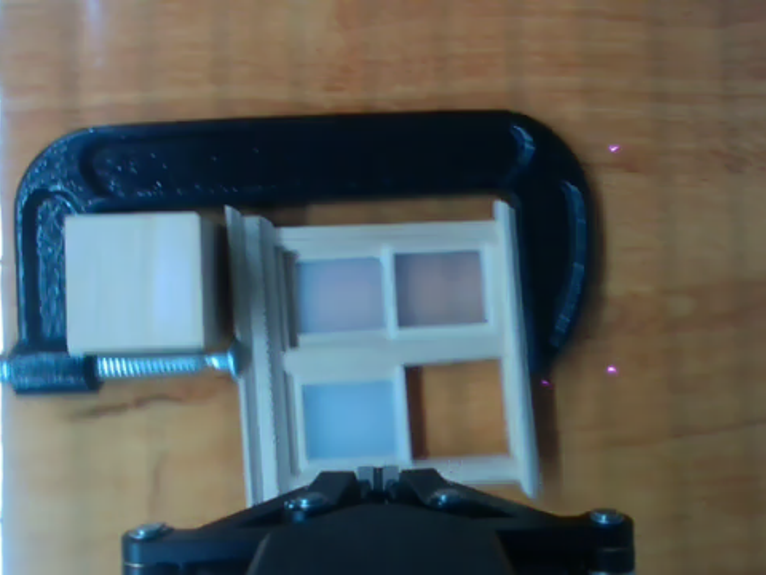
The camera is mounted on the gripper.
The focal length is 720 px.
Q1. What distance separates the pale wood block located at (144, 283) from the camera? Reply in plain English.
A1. It's 32.8 cm away.

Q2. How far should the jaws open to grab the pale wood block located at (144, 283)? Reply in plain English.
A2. The pale wood block located at (144, 283): about 7.4 cm.

